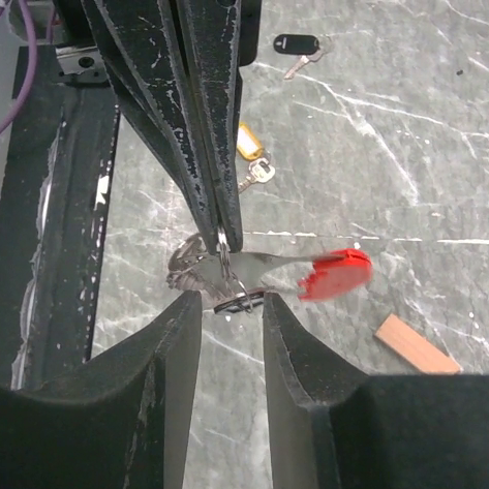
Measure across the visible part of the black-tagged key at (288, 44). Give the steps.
True size ~ 4.9 cm
Endpoints: (273, 44), (318, 44)
Size in the image = 318 - 273 = 45 px
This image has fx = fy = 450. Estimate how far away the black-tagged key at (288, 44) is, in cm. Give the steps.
Depth = focal length * true size / size in the image = 450 * 4.9 / 45 = 49.0 cm
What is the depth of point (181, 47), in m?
0.131
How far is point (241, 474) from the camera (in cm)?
40.9
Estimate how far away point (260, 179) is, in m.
0.457
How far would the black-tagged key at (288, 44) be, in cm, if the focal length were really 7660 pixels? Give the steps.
Depth = focal length * true size / size in the image = 7660 * 4.9 / 45 = 834.1 cm
